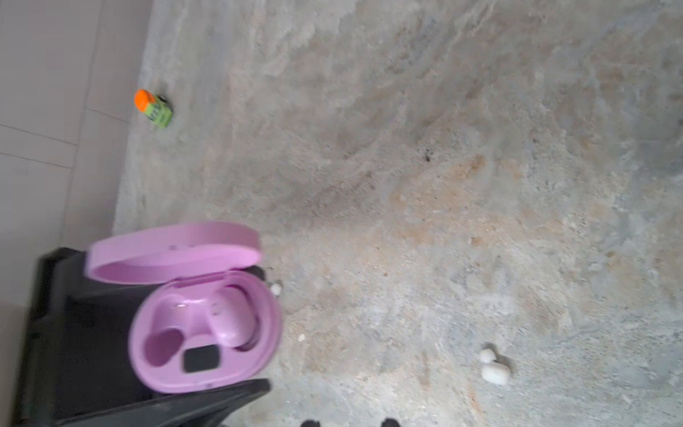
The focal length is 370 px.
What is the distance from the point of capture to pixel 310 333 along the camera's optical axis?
0.387m

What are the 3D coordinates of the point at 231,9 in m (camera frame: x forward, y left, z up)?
(0.520, 0.152, 0.260)

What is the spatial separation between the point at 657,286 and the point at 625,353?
0.157ft

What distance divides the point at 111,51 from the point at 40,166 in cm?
21.4

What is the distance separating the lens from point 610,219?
26.6 cm

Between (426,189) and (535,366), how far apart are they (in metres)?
0.161

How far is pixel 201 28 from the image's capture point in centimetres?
55.3

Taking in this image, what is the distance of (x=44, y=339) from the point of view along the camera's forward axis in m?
0.155

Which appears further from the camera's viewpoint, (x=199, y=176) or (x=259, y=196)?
(x=199, y=176)

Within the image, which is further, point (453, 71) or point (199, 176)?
point (199, 176)

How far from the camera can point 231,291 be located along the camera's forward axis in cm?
13.8

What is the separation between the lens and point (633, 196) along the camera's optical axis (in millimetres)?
261

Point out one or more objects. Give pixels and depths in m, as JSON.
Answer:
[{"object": "open lilac case", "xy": [140, 338], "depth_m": 0.140}]

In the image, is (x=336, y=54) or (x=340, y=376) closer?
(x=340, y=376)

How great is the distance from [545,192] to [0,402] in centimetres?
34.0

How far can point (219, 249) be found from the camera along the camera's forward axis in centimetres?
12.7

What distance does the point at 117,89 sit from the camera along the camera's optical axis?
2.170 ft

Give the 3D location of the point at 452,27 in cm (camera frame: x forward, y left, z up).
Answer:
(34.9, -10.2, 16.0)
